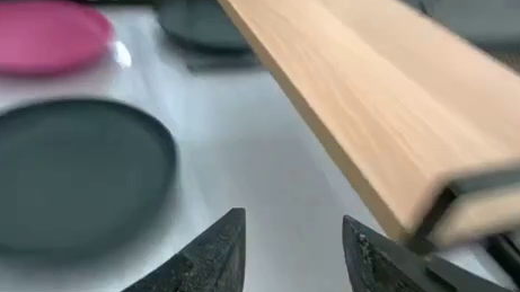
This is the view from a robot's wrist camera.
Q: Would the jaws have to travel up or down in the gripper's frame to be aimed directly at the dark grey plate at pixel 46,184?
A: Down
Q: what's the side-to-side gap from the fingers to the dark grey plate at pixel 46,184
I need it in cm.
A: Left 18.6 cm
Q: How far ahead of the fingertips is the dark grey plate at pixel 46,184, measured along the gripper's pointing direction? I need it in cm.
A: 18.5 cm
